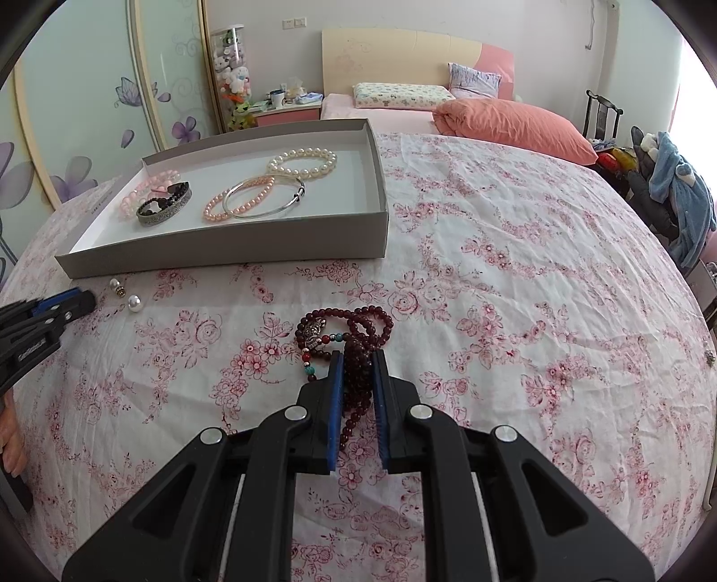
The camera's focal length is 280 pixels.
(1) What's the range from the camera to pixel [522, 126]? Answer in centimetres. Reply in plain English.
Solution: Depth: 80.8 centimeters.
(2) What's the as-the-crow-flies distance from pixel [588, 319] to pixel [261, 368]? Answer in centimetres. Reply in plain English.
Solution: Approximately 20.7 centimeters.
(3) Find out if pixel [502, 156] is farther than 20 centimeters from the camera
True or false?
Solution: true
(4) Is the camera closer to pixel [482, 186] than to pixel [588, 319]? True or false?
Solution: false
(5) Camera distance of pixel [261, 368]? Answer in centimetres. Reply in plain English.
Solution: Roughly 12.7 centimeters from the viewpoint.
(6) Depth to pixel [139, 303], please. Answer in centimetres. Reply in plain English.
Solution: Somewhere near 14.7 centimeters.
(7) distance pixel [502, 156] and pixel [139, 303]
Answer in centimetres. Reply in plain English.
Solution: Somewhere around 42.3 centimeters.
